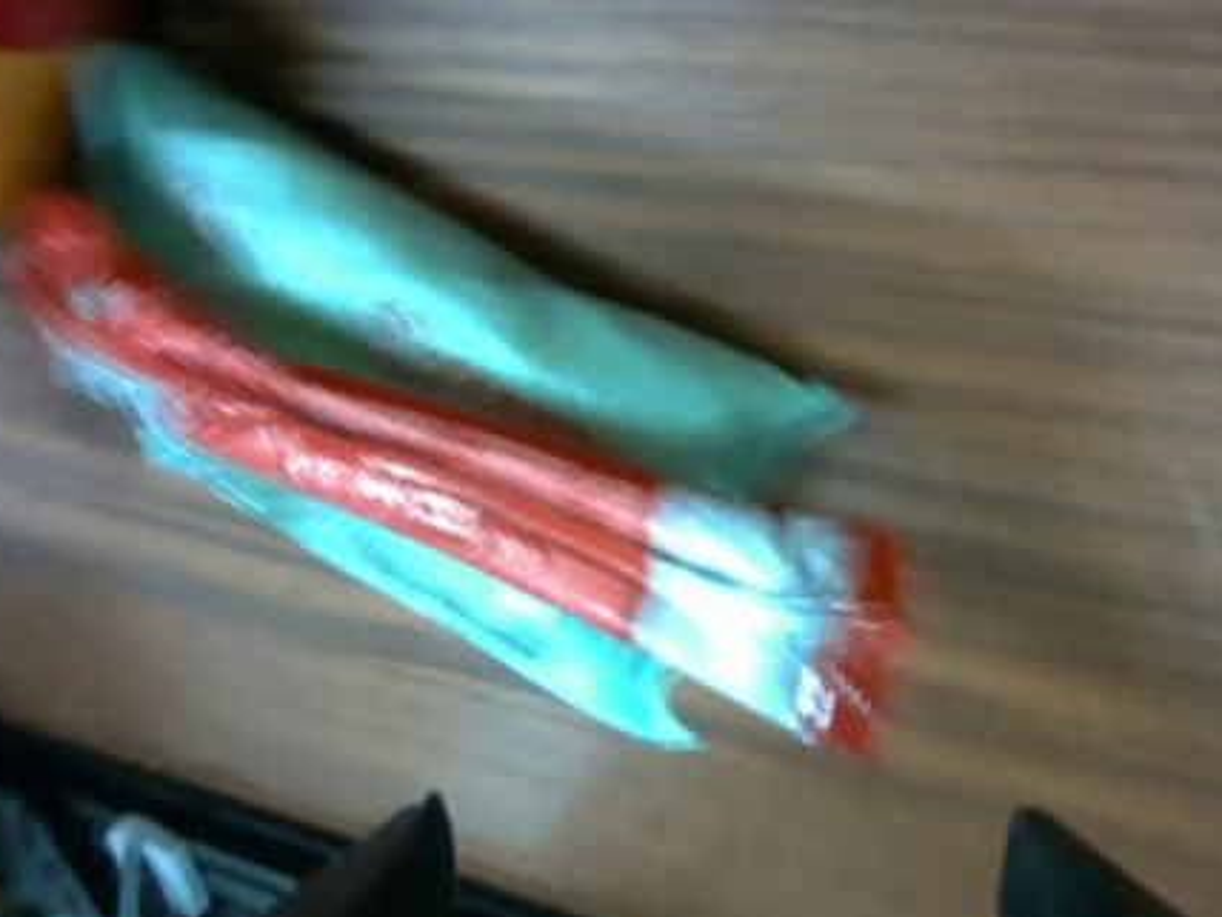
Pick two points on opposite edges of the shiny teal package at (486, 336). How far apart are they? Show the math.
Actual size ≈ 12.5 cm
Edge pixels: (78, 132), (773, 480)
Size in pixels = √((773 − 78)² + (480 − 132)²) = 777 px
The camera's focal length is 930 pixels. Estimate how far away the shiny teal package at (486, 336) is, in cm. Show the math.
Depth = focal length × actual size / size in pixels = 930 × 12.5 / 777 = 15.0 cm
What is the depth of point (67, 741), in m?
0.320
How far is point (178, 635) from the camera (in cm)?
25.6
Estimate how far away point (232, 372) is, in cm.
14.4
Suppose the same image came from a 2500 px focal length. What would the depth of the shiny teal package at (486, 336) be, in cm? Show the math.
Depth = focal length × actual size / size in pixels = 2500 × 12.5 / 777 = 40.2 cm
